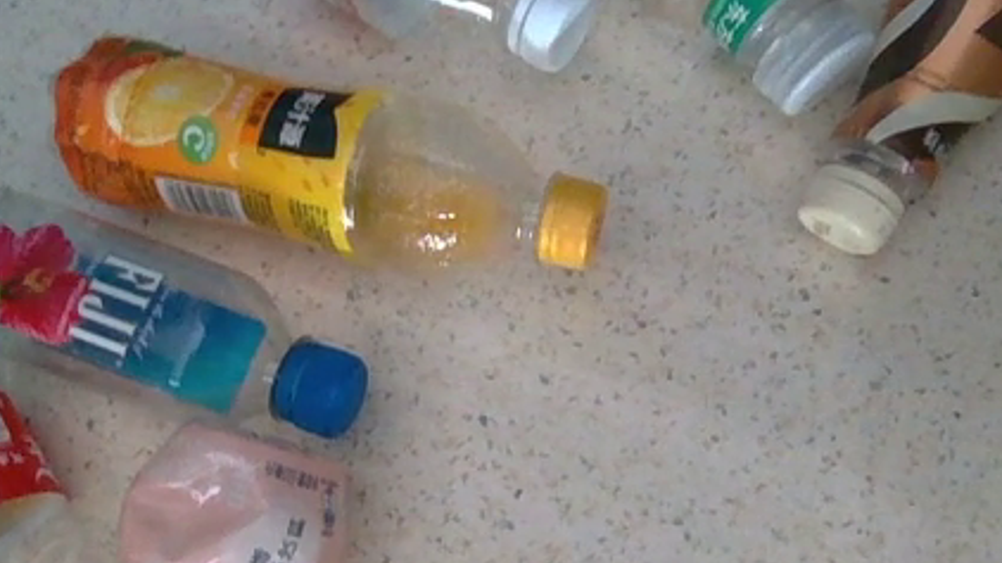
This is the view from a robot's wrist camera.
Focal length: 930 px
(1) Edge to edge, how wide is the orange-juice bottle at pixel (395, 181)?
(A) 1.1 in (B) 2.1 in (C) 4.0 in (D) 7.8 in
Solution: (B) 2.1 in
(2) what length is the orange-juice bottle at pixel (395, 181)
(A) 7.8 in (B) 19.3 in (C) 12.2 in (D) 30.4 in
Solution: (A) 7.8 in
